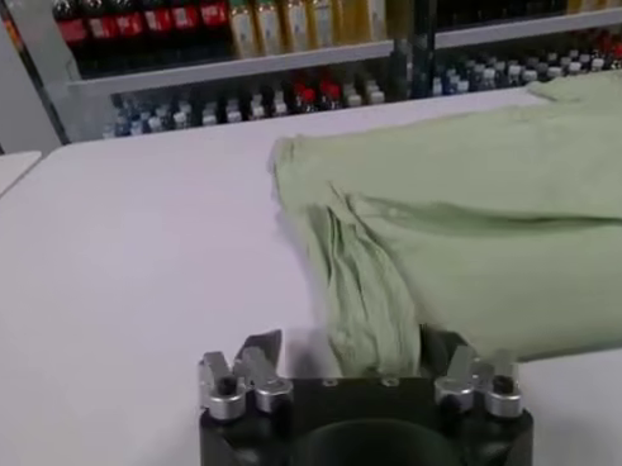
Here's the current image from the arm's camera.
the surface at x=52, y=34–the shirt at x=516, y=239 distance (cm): 123.8
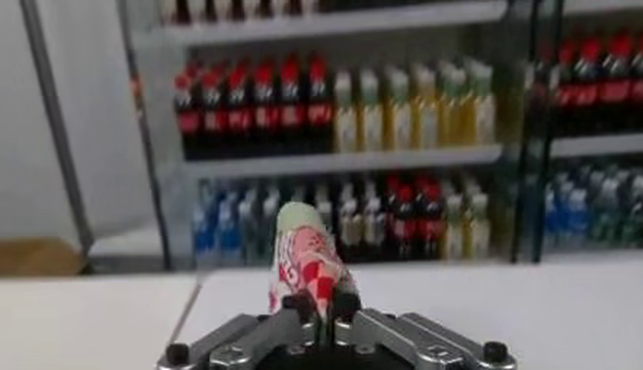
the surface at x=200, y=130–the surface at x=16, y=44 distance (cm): 102.8
